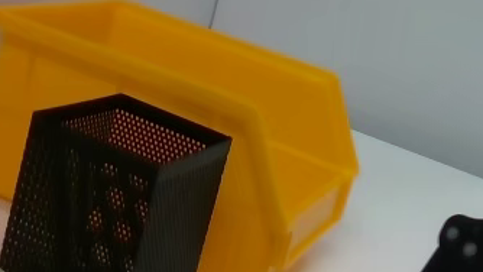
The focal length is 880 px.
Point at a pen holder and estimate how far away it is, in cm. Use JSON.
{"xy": [119, 175], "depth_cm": 39.3}
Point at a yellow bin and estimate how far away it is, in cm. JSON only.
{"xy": [68, 52], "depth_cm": 51.6}
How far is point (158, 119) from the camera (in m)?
0.47
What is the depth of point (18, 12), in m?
0.55
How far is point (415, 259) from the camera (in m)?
0.65
